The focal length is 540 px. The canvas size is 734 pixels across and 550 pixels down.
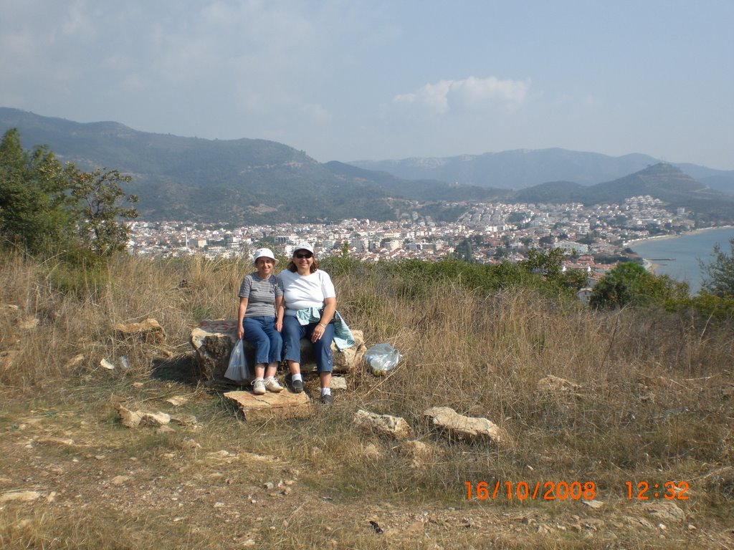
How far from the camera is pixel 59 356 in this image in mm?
5516

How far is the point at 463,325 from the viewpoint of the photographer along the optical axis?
6195 mm

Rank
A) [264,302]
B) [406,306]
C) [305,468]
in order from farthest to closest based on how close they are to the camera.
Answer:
[406,306], [264,302], [305,468]

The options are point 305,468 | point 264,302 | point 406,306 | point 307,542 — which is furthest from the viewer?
point 406,306

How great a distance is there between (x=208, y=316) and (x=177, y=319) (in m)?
0.64

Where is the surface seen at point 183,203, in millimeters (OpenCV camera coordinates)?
(-11586, -4557, 33906)

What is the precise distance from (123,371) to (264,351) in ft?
5.40

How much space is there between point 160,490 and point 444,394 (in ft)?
8.16

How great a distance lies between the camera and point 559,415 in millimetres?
4336

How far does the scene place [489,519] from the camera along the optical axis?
117 inches

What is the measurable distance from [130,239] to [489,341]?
8.60m

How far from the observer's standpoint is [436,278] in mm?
8633

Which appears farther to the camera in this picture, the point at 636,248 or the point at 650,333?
the point at 636,248

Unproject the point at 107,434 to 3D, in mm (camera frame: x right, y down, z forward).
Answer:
(-1968, 1208, 4059)

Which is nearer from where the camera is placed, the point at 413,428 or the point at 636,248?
the point at 413,428

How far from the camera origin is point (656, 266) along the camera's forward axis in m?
13.8

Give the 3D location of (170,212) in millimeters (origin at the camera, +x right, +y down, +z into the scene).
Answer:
(-11478, -3659, 31266)

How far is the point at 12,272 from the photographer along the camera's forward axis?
7086mm

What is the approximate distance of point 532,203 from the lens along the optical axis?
163 feet

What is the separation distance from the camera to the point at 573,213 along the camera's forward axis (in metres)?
39.0

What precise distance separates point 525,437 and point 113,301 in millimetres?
5188

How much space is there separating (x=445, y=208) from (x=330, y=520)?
1643 inches

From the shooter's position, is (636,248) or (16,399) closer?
(16,399)
